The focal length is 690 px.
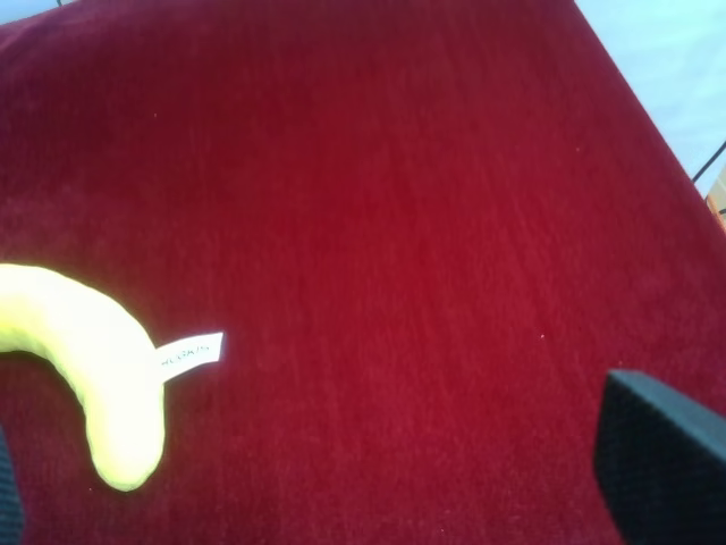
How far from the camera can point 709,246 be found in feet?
1.427

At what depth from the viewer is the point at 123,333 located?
35.5 centimetres

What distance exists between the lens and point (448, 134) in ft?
1.635

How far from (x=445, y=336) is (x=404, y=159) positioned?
0.472 ft

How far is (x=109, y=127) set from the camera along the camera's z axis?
50.9 centimetres

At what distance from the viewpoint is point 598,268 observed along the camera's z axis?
1.411 ft

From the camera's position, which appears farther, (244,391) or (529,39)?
(529,39)

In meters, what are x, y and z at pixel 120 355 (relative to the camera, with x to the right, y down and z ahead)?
(-0.123, 0.034, 0.347)

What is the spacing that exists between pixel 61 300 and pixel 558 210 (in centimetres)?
30.2

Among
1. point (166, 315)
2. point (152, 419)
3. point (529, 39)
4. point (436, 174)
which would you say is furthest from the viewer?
point (529, 39)

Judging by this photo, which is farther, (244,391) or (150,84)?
(150,84)

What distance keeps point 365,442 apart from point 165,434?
0.353 ft

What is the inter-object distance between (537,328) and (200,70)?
32.9cm

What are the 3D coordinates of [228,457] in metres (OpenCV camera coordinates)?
(-0.074, 0.089, 0.366)

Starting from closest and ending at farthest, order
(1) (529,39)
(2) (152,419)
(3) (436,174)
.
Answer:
(2) (152,419) < (3) (436,174) < (1) (529,39)

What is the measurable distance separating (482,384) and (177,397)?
169 millimetres

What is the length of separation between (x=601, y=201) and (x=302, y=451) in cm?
25.3

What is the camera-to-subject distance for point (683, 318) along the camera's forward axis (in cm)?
40.8

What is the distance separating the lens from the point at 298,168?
1.584 feet

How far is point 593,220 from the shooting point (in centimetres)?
45.1

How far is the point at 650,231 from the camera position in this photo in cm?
44.5

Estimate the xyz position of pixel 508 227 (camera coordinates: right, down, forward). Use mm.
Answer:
(90, -38, 450)

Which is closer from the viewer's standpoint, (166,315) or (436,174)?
(166,315)
